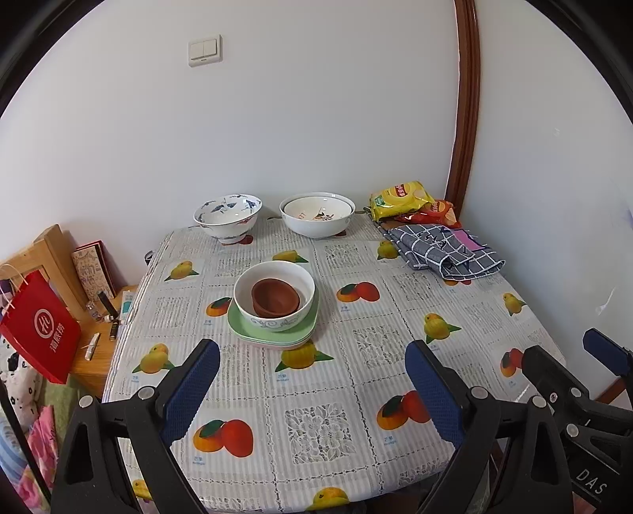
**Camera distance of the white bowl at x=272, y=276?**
409 mm

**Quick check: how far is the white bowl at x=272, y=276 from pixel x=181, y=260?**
295 mm

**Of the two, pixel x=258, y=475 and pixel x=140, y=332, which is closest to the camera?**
Pixel x=258, y=475

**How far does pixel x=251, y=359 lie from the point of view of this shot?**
350 mm

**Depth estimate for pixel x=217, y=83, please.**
454 mm

